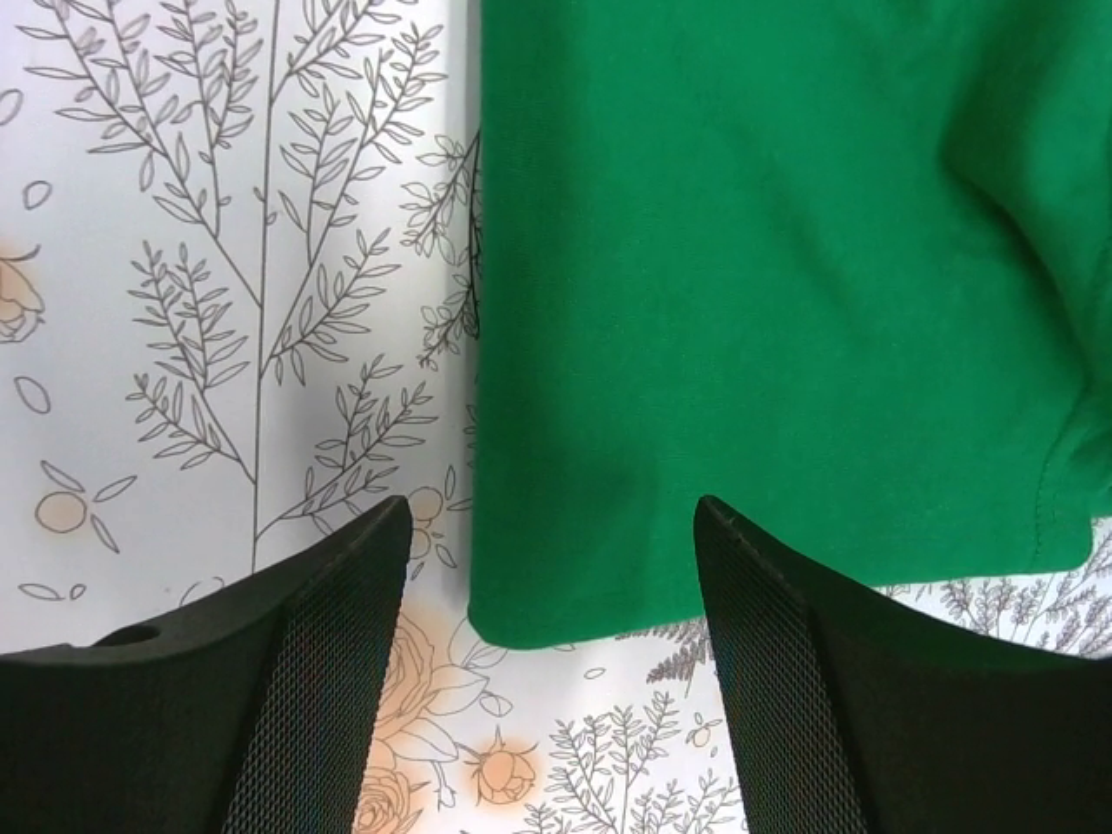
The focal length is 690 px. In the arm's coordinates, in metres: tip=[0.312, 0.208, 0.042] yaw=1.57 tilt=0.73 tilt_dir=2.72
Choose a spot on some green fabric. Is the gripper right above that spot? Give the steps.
Green fabric: at (796, 285)
Spot straight below the gripper: (527, 490)
Offset right in the image ~ 0.075 m
Offset up in the image ~ 0.048 m
Image right, in the arm's axes = (cos(yaw), sin(yaw)) = (cos(1.57), sin(1.57)) = (0.001, 1.000)
Image up, in the arm's axes = (-sin(yaw), cos(yaw)) = (-1.000, 0.001)
Move = offset right * image right + offset up * image up = 0.075 * (0.001, 1.000) + 0.048 * (-1.000, 0.001) = (-0.048, 0.075) m
New position = tip + move = (0.312, 0.208) + (-0.048, 0.075) = (0.264, 0.283) m
Length of the move = sqrt((-0.048)**2 + 0.075**2) = 0.089 m
Lined up (within 0.02 m)? 0.089 >= 0.02, so no
